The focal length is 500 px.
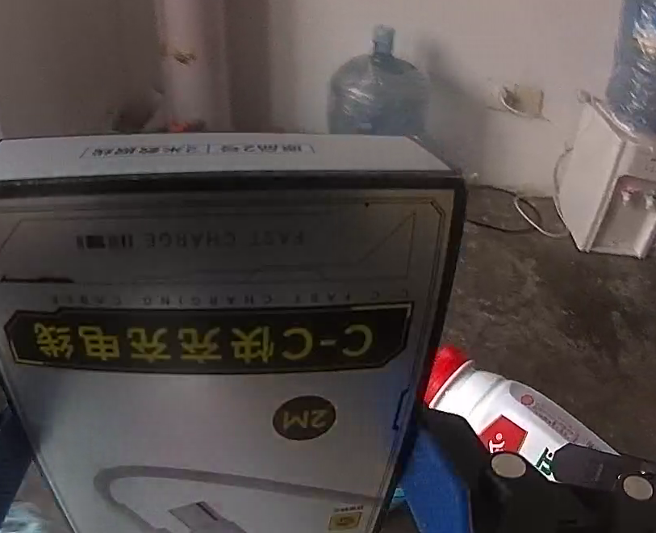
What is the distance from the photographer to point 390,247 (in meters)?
0.077

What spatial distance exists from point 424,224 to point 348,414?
40 mm

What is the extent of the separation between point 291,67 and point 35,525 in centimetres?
137.7

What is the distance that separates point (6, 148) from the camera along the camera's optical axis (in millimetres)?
74

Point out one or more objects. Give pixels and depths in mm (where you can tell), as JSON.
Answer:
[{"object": "tall rolled mat", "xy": [194, 18], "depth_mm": 1115}, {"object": "grey cable box", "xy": [202, 374]}, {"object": "water dispenser", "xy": [621, 188]}]

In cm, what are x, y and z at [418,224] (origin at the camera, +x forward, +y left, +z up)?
(7.6, -1.4, 0.6)

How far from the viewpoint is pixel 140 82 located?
1453 mm

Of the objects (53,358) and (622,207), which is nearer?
(53,358)

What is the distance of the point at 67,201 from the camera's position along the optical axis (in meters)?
0.066

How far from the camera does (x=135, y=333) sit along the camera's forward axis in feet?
0.257

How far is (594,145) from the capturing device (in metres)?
1.266

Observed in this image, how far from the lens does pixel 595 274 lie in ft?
4.099

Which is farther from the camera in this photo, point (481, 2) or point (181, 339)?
point (481, 2)

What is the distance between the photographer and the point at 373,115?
1206mm

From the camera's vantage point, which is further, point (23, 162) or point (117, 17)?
point (117, 17)

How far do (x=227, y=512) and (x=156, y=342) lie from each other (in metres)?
0.053

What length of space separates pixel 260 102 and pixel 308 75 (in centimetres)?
17.9

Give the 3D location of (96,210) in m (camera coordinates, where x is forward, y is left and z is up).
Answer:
(0.067, 0.034, 0.008)
